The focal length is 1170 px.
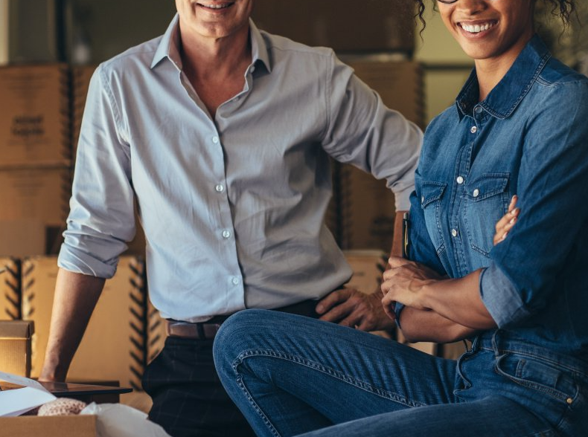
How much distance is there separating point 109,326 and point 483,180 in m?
1.66

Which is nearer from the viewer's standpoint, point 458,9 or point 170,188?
point 458,9

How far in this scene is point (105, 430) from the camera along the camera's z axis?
1.50m

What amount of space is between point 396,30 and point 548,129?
3.47 meters

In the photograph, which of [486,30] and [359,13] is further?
[359,13]

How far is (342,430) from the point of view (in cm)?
158

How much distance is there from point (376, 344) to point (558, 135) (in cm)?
45

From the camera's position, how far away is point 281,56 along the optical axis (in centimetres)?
229

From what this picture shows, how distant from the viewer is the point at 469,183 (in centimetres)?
181

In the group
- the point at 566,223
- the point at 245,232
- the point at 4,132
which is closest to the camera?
the point at 566,223

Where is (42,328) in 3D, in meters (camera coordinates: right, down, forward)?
(-0.71, 0.31, 3.27)

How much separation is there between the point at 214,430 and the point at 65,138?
273 cm

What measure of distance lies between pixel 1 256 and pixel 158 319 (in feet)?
2.72

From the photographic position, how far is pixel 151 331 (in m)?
3.21

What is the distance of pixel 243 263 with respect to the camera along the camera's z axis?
2157 mm

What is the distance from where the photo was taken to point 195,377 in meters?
2.12

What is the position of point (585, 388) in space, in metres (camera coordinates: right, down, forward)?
(0.40, 0.23, 1.66)

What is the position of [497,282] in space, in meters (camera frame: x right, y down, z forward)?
(0.27, 0.09, 1.62)

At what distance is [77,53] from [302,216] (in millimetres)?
8541

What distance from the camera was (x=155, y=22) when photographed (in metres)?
10.6

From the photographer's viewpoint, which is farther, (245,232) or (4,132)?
(4,132)

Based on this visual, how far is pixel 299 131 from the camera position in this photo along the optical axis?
2229 millimetres

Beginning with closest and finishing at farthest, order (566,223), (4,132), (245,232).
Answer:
(566,223) → (245,232) → (4,132)
